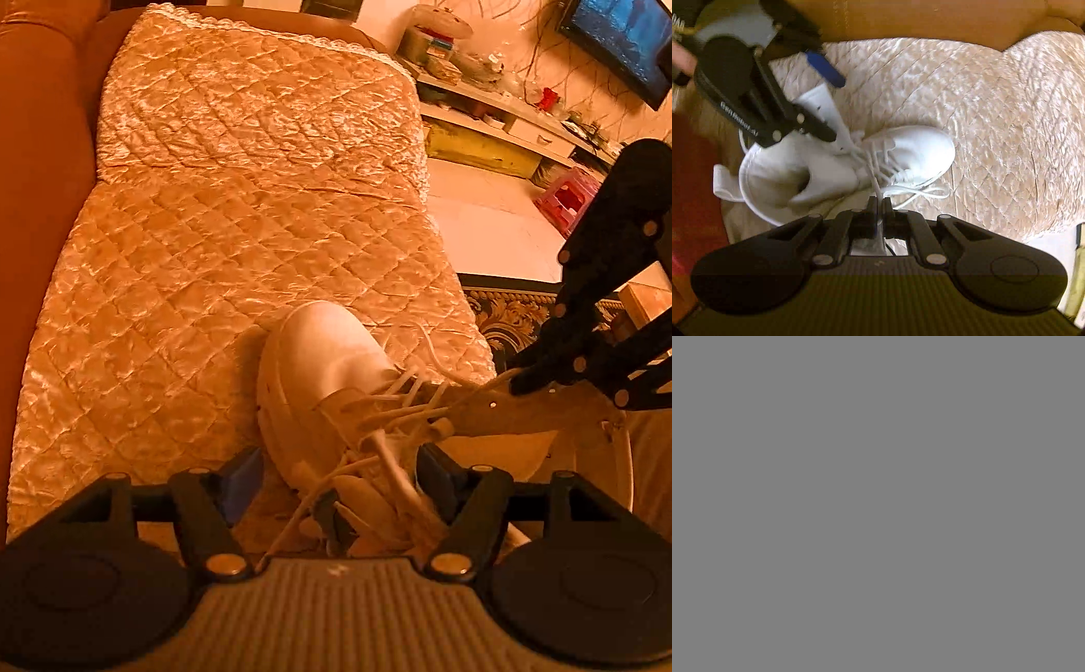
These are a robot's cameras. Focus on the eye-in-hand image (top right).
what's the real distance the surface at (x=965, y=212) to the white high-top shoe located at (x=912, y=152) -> about 17.7 cm
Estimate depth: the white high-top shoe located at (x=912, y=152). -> about 28.2 cm
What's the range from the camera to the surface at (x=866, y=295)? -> about 4.3 cm
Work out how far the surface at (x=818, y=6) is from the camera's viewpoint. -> about 28.3 cm
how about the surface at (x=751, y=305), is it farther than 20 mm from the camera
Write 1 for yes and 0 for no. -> 1
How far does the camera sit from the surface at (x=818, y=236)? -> about 8.0 cm
